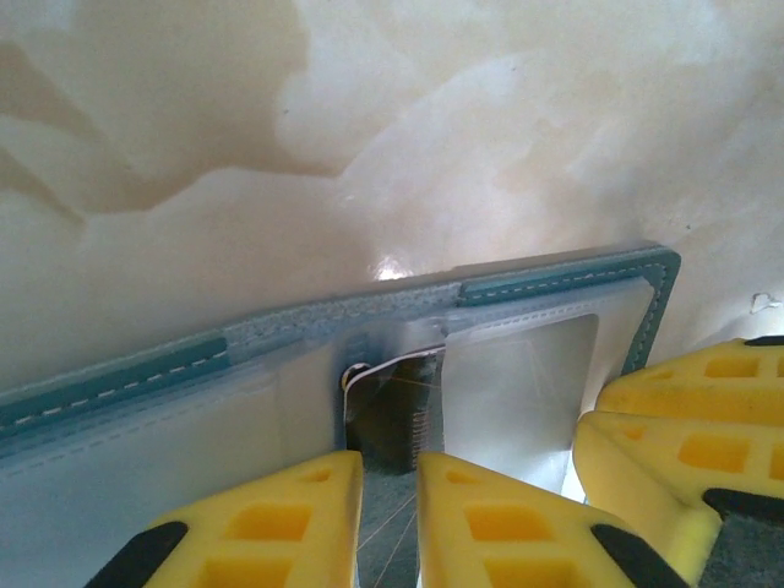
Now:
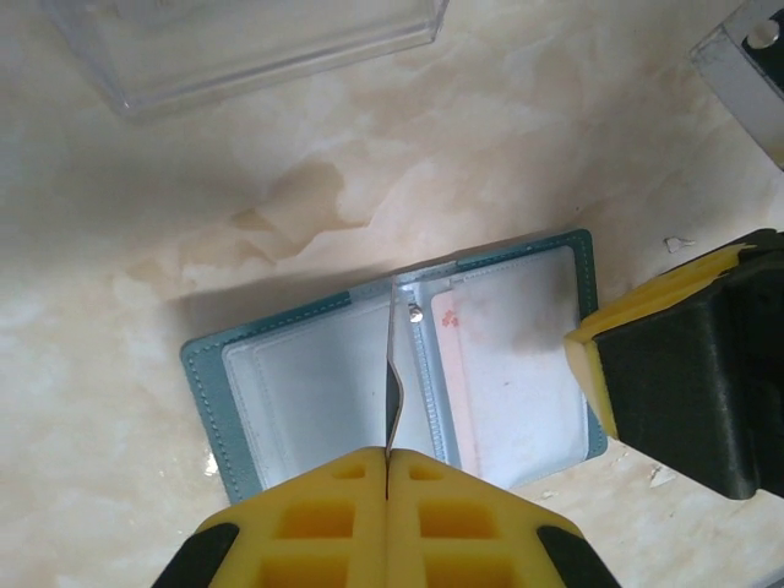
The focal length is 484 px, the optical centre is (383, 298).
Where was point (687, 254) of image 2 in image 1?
[768, 319]
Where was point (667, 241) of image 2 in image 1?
[755, 298]
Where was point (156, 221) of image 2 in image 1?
out of view
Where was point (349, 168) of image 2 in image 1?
[329, 22]
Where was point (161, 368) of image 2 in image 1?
out of view
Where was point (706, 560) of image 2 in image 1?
out of view
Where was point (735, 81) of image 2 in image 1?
out of view
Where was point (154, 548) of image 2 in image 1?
out of view
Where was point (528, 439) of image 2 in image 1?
hidden
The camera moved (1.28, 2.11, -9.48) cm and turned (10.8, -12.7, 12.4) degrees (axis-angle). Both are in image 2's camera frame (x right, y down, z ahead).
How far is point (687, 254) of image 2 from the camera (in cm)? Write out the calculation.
Match in image 1: (768, 319)
Lens distortion: small
Without the rotation = (768, 319) rotated by (-10.8, 12.7, -12.4) degrees = (995, 309)
Disparity in x = 995 - 687 = 308 px
Pixels from centre = 995 - 383 = 612 px
Depth = (focal length * move right - pixels from centre * move ahead) / disparity = (484 * 1.28 - 612 * (-9.48)) / 308 = (619.52 - (-5801.76)) / 308 = 6421.28 / 308 = 20.8 cm
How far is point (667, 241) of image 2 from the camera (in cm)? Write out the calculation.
Match in image 1: (755, 298)
Lens distortion: small
Without the rotation = (755, 298) rotated by (-10.8, 12.7, -12.4) degrees = (964, 287)
Disparity in x = 964 - 667 = 297 px
Pixels from centre = 964 - 383 = 581 px
Depth = (focal length * move right - pixels from centre * move ahead) / disparity = (484 * 1.28 - 581 * (-9.48)) / 297 = (619.52 - (-5507.88)) / 297 = 6127.4 / 297 = 20.6 cm
